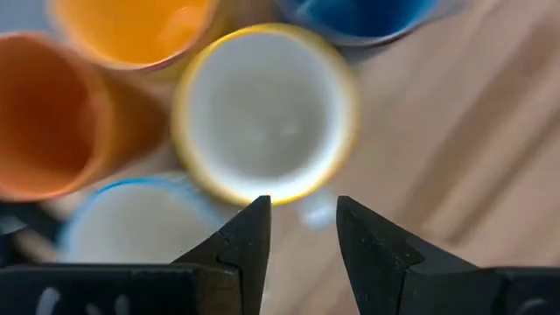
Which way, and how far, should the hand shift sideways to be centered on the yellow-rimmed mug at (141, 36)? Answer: left 115 millimetres
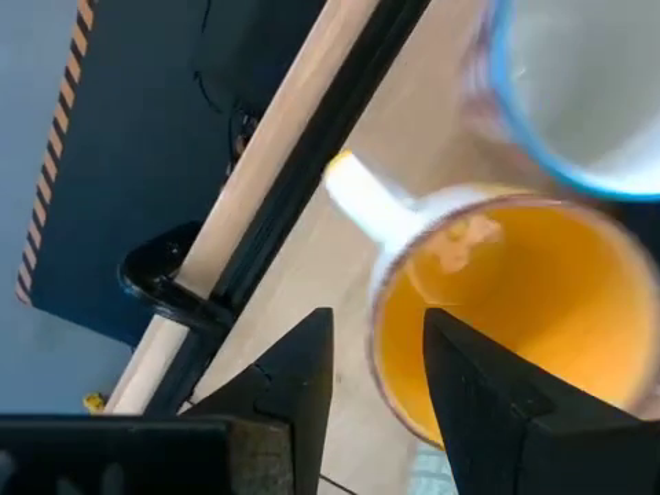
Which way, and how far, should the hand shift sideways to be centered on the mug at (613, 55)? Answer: right 112 millimetres
